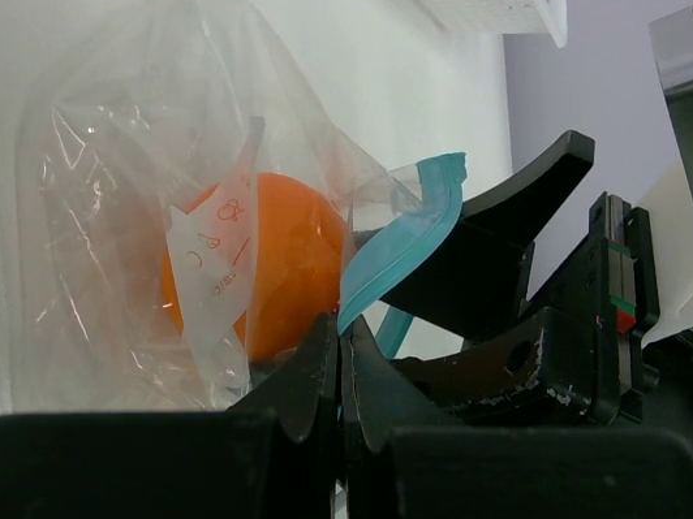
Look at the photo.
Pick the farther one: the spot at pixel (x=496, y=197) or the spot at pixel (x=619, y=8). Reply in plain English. In terms of distance to the camera, between the spot at pixel (x=496, y=197) and the spot at pixel (x=619, y=8) the larger belongs to the spot at pixel (x=619, y=8).
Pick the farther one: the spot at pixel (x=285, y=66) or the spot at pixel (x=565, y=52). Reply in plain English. In terms of distance to the camera, between the spot at pixel (x=285, y=66) and the spot at pixel (x=565, y=52) the larger belongs to the spot at pixel (x=565, y=52).
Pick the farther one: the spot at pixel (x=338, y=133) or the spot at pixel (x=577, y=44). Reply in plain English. In terms of distance to the camera, between the spot at pixel (x=338, y=133) and the spot at pixel (x=577, y=44) the larger belongs to the spot at pixel (x=577, y=44).
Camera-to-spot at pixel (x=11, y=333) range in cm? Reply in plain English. From the viewpoint of this photo, the spot at pixel (x=11, y=333) is 15.8 centimeters away.
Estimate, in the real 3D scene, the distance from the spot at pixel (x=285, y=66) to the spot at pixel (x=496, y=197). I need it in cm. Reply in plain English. The distance from the spot at pixel (x=285, y=66) to the spot at pixel (x=496, y=197) is 15.3 centimeters.
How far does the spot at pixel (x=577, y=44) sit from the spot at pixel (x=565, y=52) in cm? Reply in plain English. The distance from the spot at pixel (x=565, y=52) to the spot at pixel (x=577, y=44) is 1.6 centimeters.
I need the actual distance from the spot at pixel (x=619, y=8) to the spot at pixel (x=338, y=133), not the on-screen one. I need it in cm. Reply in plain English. From the spot at pixel (x=619, y=8) to the spot at pixel (x=338, y=133) it is 54.1 centimeters.
